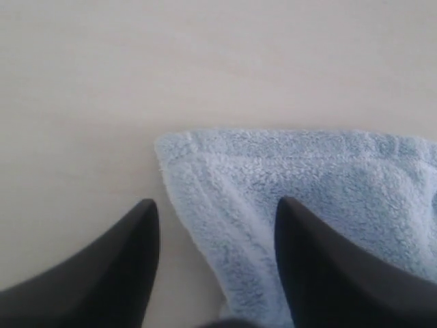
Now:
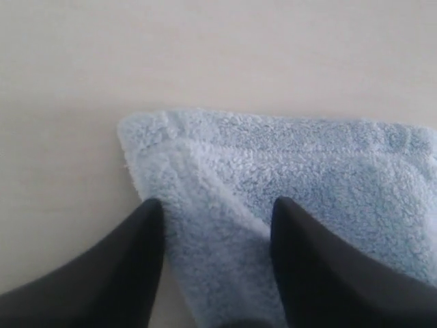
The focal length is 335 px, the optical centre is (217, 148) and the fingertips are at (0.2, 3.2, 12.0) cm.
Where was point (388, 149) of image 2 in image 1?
[378, 155]
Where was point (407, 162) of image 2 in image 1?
[396, 167]
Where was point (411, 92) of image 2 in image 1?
[408, 104]
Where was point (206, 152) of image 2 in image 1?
[221, 161]
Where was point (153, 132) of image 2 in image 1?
[180, 147]
